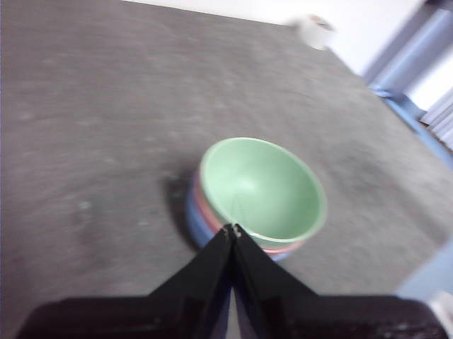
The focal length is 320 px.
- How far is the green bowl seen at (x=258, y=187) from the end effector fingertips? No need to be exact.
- 33 centimeters.
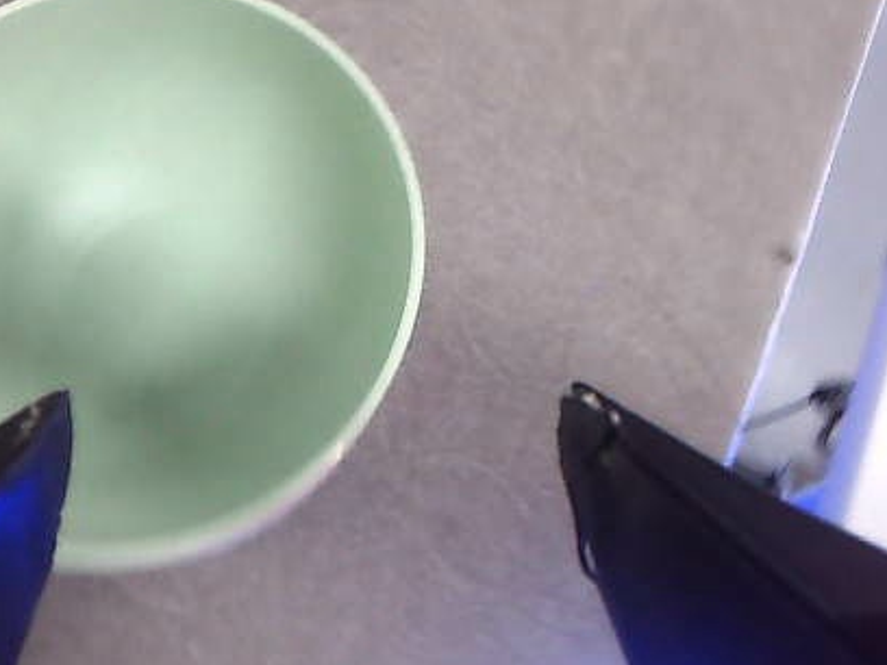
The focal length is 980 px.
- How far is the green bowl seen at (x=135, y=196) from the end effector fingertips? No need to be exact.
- 23 centimeters.
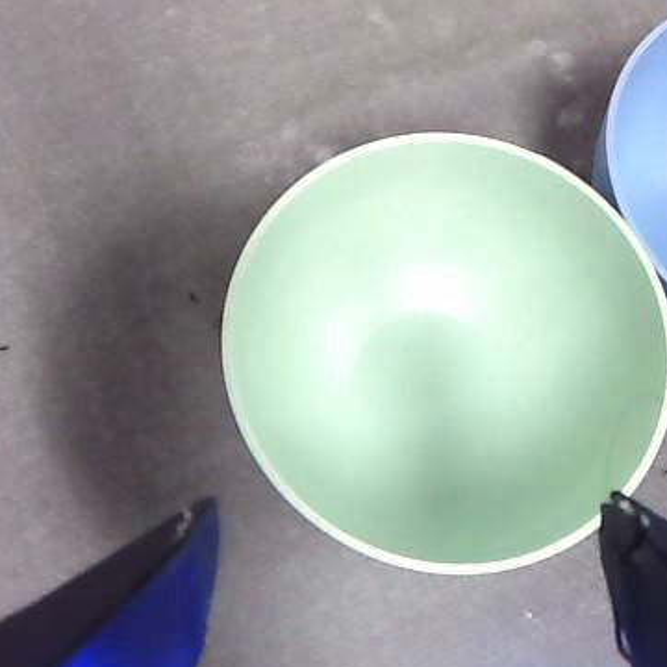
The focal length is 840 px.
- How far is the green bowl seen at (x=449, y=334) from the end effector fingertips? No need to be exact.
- 23 centimeters.
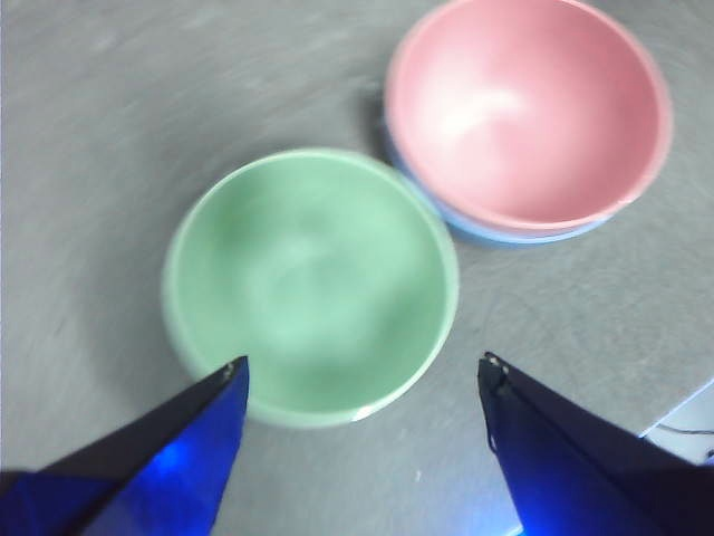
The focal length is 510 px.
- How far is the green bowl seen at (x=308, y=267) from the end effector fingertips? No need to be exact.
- 22 centimeters.
